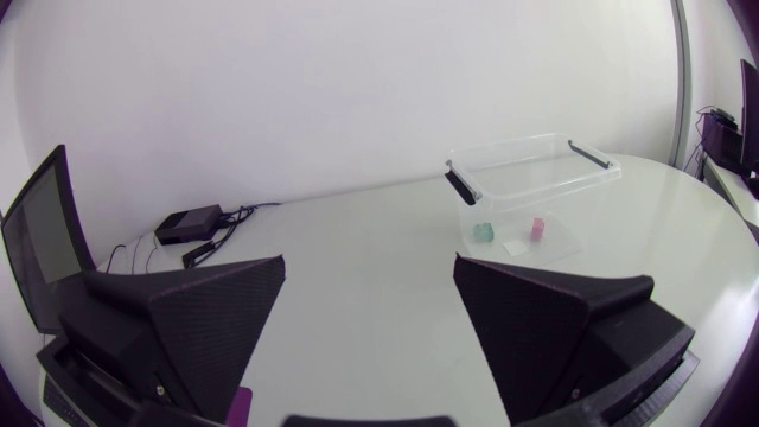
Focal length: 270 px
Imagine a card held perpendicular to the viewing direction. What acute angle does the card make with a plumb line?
32°

